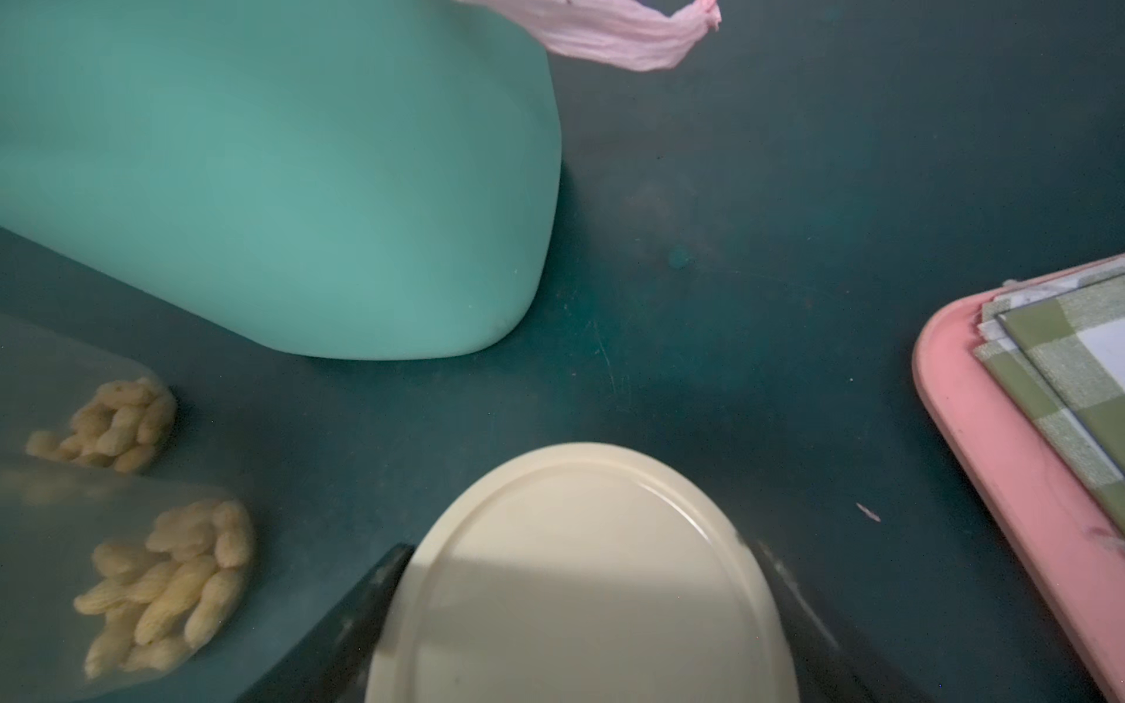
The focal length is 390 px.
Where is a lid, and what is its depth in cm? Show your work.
Location: (583, 584)
Edge pixels: (404, 573), (761, 573)
Span in pixels = 761 - 404 = 357 px
Actual span ≈ 7.5 cm
Depth = focal length · actual span / span in pixels = 390 · 7.5 / 357 = 8.2 cm
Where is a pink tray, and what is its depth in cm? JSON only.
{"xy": [1037, 518], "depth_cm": 13.5}
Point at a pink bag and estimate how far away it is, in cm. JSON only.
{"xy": [619, 33], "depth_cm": 12.0}
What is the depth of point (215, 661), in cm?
17.4
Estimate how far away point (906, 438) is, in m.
0.161
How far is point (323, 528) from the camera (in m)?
0.191
